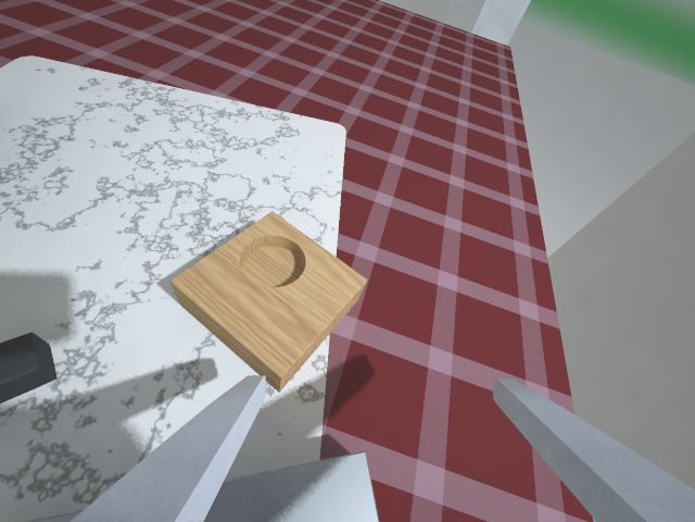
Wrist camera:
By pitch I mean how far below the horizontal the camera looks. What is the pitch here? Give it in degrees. 51°
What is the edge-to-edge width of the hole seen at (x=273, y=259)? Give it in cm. 3.0 centimetres
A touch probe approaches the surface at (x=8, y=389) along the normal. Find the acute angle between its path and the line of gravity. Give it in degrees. 90°
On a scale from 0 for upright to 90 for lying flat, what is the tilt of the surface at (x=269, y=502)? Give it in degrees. 90°
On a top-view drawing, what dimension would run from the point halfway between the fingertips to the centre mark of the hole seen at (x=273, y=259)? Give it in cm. 7.2 centimetres
